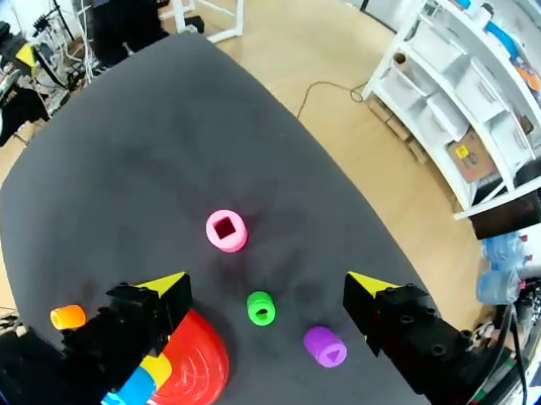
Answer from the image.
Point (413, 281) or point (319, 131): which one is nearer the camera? point (413, 281)
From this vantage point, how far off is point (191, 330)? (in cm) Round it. 19 cm
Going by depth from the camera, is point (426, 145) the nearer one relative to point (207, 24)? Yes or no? yes
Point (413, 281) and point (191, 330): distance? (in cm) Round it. 30 cm
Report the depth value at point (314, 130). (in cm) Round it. 116 cm
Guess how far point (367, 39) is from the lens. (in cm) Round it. 154 cm
